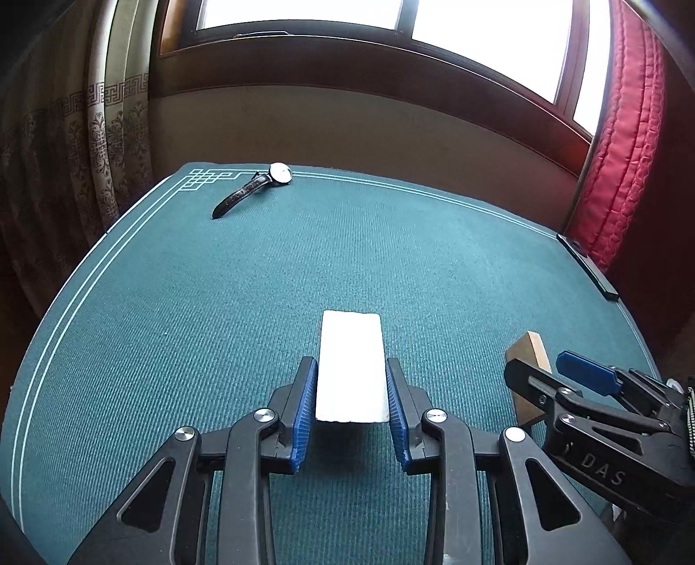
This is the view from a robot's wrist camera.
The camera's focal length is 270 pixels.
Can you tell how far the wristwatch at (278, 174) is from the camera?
approx. 291 mm

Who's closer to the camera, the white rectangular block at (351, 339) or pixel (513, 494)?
pixel (513, 494)

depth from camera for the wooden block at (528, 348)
approx. 145 mm

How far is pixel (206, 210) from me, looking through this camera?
approx. 240 mm

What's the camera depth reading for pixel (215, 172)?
approx. 313 mm

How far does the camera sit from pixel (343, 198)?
approx. 291 mm

